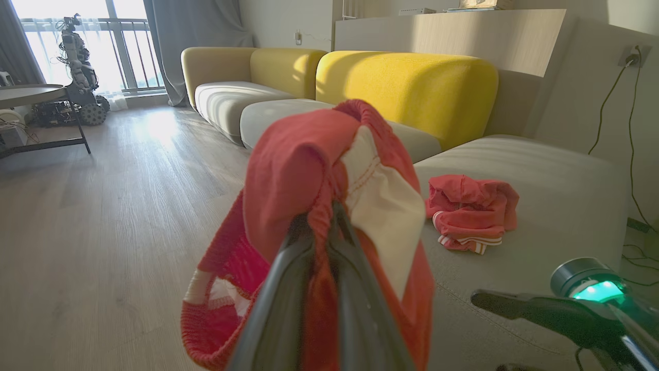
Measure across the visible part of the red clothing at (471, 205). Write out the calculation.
Physical size ≈ 12.4 cm
Opposite edges: (465, 249), (475, 180)
Size in the image = √((475 − 465)² + (249 − 180)²) = 70 px
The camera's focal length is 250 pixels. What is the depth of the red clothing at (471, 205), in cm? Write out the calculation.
Depth = focal length × physical size ÷ size in the image = 250 × 12.4 ÷ 70 = 44.3 cm
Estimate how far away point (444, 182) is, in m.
0.486
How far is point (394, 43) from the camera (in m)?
1.600
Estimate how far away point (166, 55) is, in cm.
279.9
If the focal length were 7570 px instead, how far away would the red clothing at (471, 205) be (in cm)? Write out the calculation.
Depth = focal length × physical size ÷ size in the image = 7570 × 12.4 ÷ 70 = 1341.0 cm
